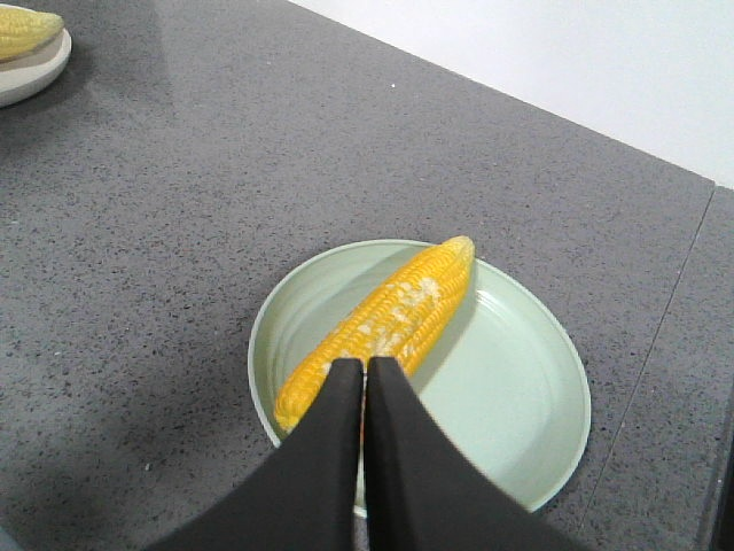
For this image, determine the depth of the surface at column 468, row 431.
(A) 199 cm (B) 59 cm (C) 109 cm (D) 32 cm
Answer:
D
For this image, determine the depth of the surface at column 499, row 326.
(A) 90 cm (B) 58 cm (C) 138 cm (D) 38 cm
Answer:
D
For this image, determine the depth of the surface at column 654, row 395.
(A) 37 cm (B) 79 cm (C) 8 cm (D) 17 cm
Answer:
A
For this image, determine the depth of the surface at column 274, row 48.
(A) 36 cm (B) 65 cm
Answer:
B
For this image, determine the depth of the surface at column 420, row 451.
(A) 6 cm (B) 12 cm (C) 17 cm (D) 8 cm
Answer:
D
